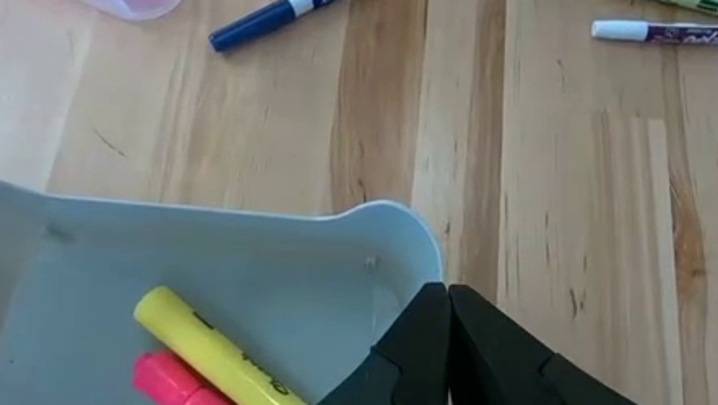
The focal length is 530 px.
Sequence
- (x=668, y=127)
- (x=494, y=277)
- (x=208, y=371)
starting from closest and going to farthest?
(x=208, y=371), (x=494, y=277), (x=668, y=127)

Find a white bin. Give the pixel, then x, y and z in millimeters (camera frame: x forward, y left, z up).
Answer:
(125, 233), at (237, 100, -14)

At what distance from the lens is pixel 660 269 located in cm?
24.2

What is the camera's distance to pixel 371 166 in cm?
26.6

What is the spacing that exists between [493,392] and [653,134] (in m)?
0.248

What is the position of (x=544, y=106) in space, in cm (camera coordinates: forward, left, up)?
(27.3, -9.9, 5.1)

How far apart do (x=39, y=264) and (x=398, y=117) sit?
0.597ft

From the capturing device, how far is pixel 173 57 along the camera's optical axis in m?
0.291

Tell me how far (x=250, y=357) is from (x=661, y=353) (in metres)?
0.188

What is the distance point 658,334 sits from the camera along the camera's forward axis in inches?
9.13

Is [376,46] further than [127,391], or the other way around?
[376,46]

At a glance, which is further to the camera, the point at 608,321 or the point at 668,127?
the point at 668,127

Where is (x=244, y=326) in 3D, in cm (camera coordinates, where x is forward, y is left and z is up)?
(23.8, 5.1, -5.5)

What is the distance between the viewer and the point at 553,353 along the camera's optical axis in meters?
0.072

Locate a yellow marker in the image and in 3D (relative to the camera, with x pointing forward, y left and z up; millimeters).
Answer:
(215, 355), at (218, 58, -62)

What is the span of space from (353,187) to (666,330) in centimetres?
16.5

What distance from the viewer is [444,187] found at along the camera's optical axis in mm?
261

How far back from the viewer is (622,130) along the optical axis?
0.875 feet

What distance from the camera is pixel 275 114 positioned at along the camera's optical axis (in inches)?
10.94
